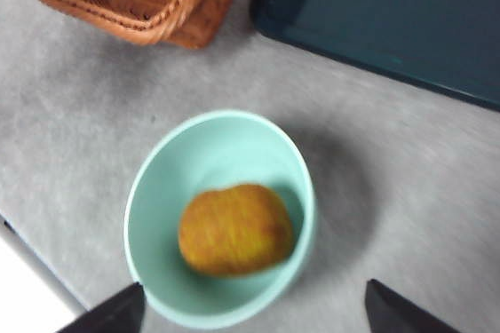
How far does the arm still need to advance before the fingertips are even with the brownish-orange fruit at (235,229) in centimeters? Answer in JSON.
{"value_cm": 9.9}
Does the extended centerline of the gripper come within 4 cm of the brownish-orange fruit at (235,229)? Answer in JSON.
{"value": true}
